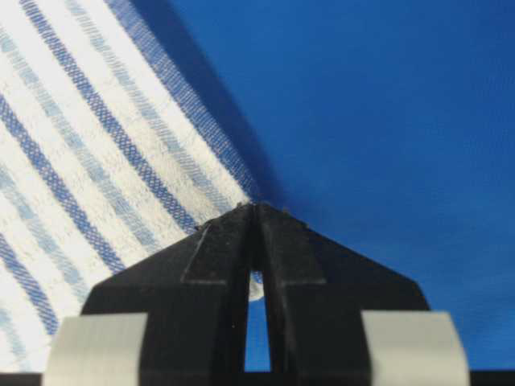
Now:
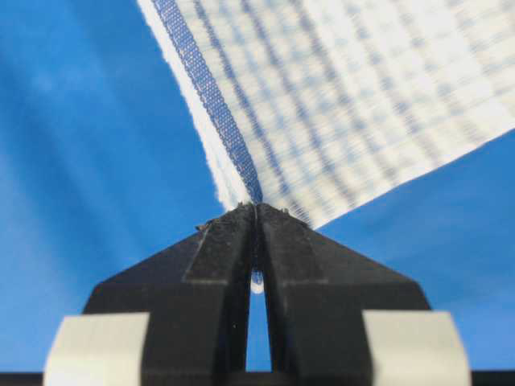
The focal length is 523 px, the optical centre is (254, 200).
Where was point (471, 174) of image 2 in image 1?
out of view
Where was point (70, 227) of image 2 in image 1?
out of view
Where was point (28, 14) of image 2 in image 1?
out of view
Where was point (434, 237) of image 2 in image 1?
out of view
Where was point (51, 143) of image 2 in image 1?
out of view
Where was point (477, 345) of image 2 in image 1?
out of view
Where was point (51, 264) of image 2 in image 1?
out of view
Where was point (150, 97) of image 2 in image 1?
out of view
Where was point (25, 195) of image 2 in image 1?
out of view
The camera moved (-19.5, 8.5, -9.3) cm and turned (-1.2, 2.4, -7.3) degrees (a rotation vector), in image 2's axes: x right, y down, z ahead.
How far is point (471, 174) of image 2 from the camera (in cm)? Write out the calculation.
In image 1: out of view, so can't triangulate
Depth by eye ~ 26.1 cm
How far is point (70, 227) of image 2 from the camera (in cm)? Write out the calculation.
In image 1: out of view, so can't triangulate
Depth by eye ~ 25.3 cm
